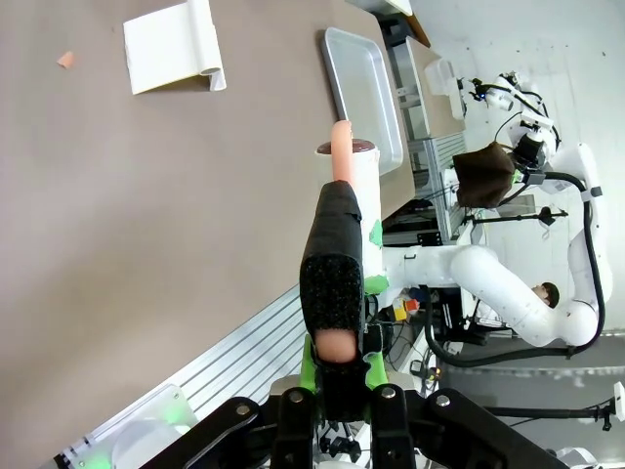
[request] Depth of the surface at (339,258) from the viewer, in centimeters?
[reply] Approximately 10.2 cm.
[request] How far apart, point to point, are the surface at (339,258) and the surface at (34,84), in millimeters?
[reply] Roughly 375 mm in a straight line.
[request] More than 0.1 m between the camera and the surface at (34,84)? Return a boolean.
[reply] true
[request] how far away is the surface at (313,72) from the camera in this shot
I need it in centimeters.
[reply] Looks like 66.3 cm.
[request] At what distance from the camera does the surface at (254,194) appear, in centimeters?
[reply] It's 52.7 cm away.
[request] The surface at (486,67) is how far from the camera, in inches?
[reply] The depth is 110.4 in.
